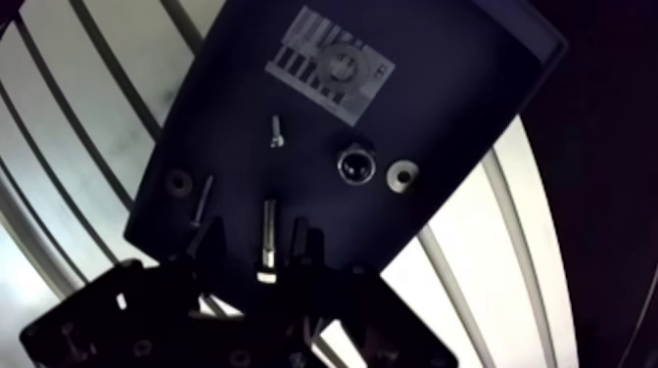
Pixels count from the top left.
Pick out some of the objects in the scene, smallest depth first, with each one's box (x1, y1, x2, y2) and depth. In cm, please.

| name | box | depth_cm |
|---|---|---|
| dark blue tray | [125, 0, 565, 311] | 17.4 |
| small silver screw | [270, 115, 285, 148] | 17.6 |
| metal washer | [387, 161, 419, 194] | 18.6 |
| metal washer | [165, 169, 193, 199] | 19.9 |

